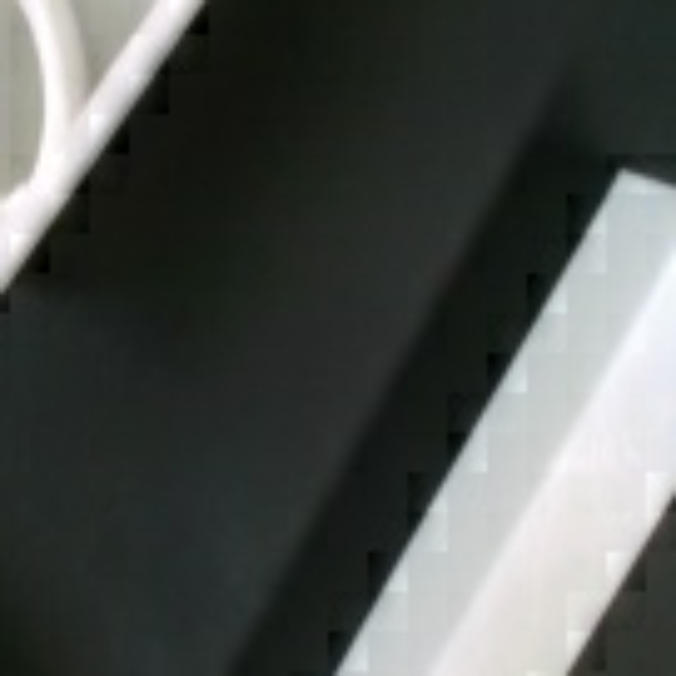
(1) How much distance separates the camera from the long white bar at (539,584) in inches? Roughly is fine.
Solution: I'd say 6 in.
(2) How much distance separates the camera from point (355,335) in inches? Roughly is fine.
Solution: I'd say 7 in.
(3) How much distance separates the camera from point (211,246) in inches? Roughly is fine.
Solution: I'd say 7 in.
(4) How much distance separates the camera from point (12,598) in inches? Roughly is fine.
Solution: I'd say 7 in.
